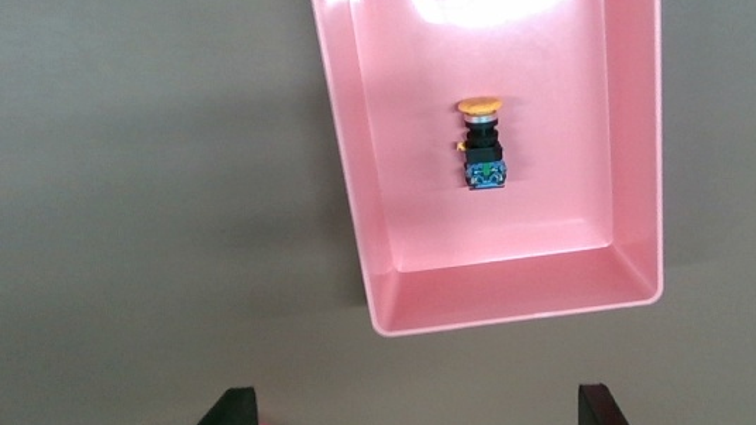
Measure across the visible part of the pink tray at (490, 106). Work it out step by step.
True size ≈ 24.3 cm
Edge pixels: (336, 126), (659, 85)
Apparent size = √((659 − 336)² + (126 − 85)²) = 326 px
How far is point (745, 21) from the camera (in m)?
0.475
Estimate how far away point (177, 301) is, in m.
0.545
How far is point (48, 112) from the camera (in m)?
0.485
